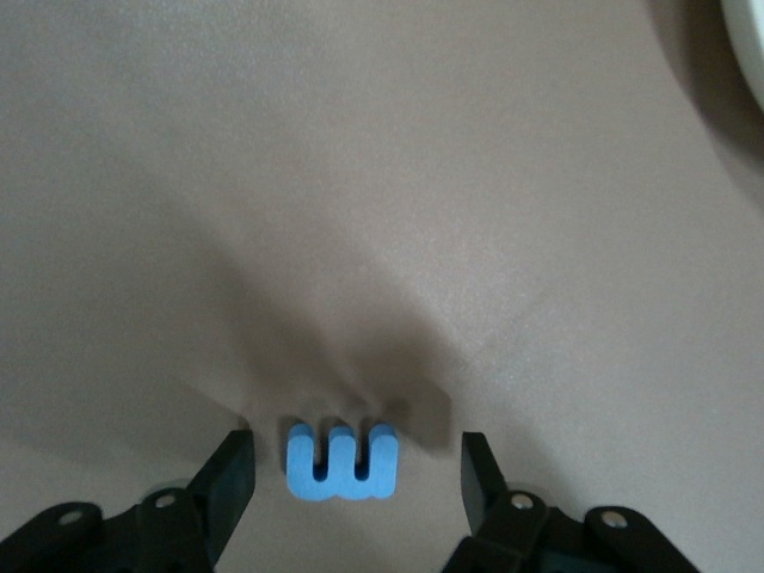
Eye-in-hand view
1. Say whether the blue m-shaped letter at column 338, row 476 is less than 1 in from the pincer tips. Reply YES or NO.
YES
